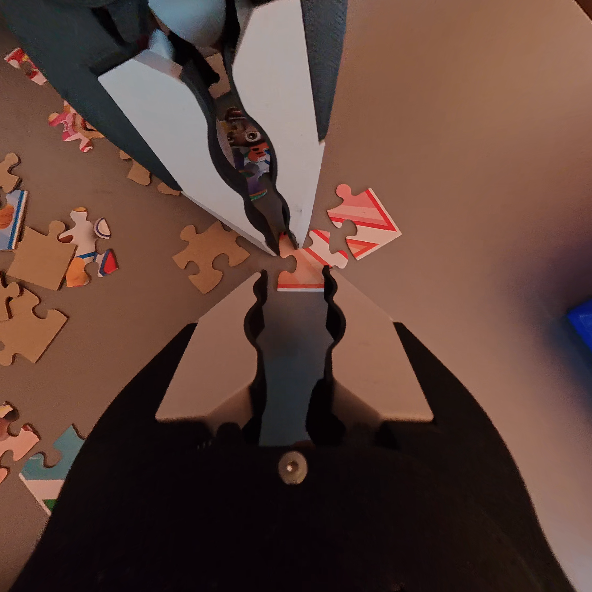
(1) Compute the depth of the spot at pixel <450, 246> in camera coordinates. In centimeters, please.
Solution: 15.7 cm
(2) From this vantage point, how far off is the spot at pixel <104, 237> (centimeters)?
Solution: 16.4 cm
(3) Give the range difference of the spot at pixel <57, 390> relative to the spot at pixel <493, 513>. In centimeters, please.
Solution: 10.4 cm
